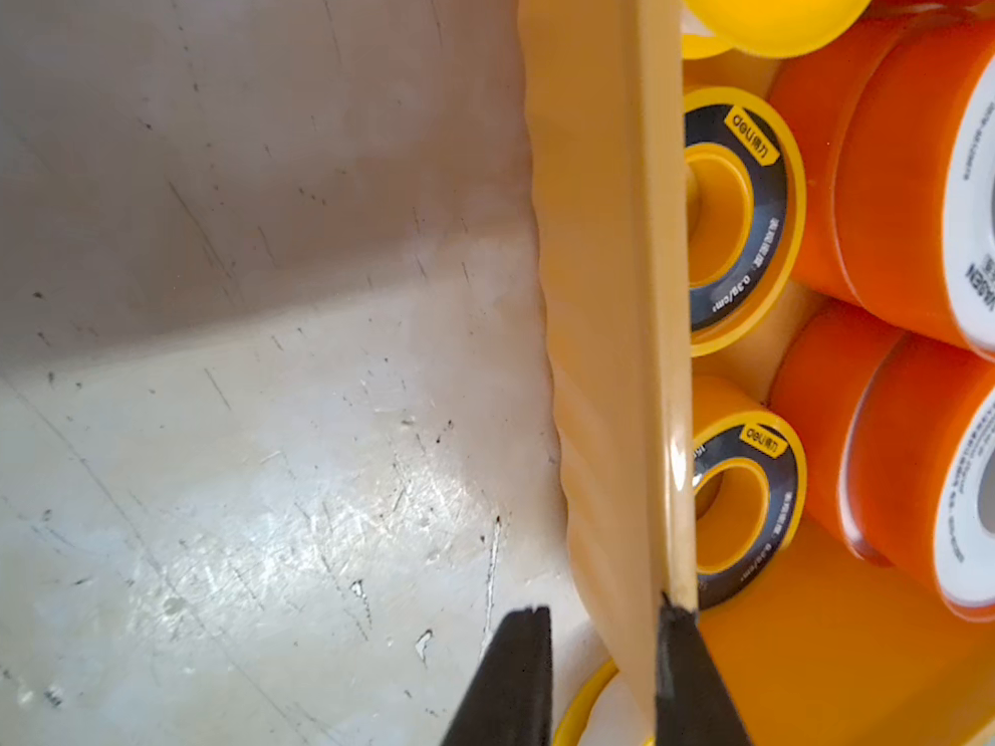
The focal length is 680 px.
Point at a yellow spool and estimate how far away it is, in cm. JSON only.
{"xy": [738, 146], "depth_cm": 14.0}
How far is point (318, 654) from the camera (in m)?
0.141
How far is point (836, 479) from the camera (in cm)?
17.0
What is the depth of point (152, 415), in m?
0.115
